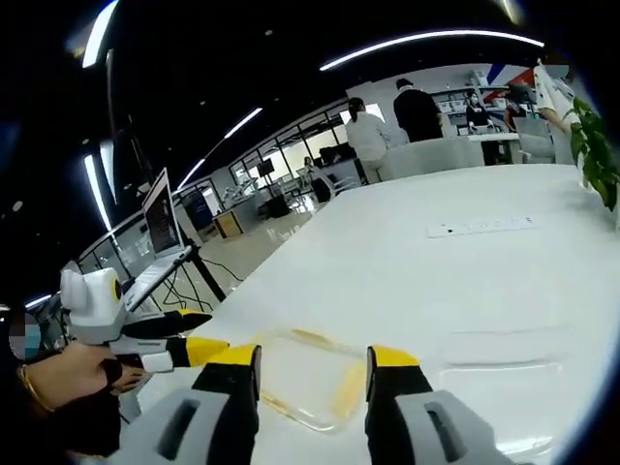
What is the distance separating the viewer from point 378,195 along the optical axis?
2.546ft

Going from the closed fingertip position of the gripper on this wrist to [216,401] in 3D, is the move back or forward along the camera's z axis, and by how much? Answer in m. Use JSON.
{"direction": "back", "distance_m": 0.076}

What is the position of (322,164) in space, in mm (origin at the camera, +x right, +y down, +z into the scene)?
(212, -1692, 3822)

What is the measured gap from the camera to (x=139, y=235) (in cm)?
385.2

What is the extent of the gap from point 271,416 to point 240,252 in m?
3.23

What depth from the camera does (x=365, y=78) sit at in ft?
9.20

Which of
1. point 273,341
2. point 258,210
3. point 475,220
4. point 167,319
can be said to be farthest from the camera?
point 258,210

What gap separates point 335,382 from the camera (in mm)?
193

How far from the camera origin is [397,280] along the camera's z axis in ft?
1.00

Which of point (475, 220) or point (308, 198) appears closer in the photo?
point (475, 220)

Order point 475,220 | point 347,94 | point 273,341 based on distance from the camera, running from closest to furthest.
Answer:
point 273,341
point 475,220
point 347,94

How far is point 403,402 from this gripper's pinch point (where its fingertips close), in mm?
79

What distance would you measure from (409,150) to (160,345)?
103.7cm

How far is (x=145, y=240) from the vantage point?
3951 millimetres

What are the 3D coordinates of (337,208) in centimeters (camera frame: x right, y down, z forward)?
(10.6, -16.4, 81.2)

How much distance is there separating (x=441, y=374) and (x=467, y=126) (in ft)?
13.91

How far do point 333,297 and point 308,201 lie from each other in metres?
3.87

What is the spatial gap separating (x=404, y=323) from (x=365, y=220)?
1.313ft

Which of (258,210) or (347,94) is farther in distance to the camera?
(258,210)

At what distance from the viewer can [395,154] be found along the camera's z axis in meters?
0.83

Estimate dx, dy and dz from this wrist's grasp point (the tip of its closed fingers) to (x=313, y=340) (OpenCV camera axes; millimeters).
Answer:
(-9, 72, 138)

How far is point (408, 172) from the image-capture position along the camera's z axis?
2.740ft

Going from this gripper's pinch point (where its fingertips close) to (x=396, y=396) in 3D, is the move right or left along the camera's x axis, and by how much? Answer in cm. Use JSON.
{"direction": "right", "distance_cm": 2.0}

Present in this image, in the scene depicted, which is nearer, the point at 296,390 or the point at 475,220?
the point at 296,390

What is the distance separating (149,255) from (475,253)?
18.851ft

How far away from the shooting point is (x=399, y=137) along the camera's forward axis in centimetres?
276.0

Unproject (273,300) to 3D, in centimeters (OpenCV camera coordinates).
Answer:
(-7.5, 10.3, 39.5)
